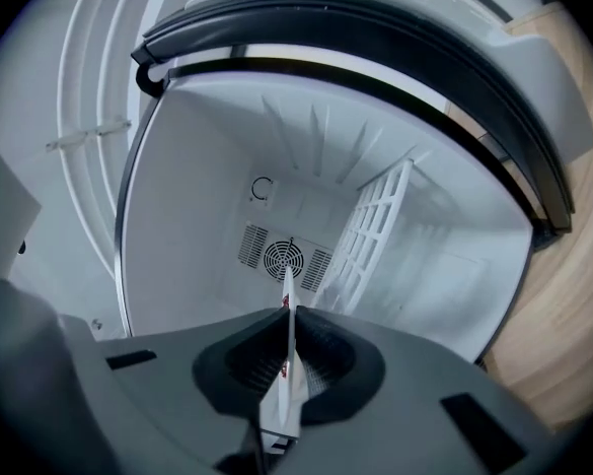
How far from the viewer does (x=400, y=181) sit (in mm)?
110

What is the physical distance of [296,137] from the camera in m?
0.141

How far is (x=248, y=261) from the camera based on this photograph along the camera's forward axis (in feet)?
1.044

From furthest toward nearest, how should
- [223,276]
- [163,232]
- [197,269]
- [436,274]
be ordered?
1. [223,276]
2. [197,269]
3. [436,274]
4. [163,232]

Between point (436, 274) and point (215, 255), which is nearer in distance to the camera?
point (436, 274)

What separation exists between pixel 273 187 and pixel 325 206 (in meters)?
0.110

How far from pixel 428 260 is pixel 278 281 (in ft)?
0.967

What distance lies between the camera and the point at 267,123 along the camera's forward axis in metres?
0.128

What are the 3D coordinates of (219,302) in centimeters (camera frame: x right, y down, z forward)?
(-18.6, 15.9, 33.3)

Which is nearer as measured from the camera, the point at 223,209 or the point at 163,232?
the point at 163,232

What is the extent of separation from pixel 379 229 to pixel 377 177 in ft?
0.241

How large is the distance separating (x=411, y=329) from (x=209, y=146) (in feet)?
1.378

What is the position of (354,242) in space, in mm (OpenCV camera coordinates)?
(73, 6, 186)

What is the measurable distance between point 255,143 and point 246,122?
5.7 cm

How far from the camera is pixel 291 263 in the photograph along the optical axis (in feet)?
0.978

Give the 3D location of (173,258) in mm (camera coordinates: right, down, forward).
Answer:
(-177, 31, 186)

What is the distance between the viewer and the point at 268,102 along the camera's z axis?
0.317 feet

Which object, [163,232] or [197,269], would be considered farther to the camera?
[197,269]

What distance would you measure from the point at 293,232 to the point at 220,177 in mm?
166

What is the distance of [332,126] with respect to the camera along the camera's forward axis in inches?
4.09

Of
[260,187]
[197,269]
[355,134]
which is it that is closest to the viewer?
[355,134]

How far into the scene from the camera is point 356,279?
14.7 cm

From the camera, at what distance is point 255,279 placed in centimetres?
32.2
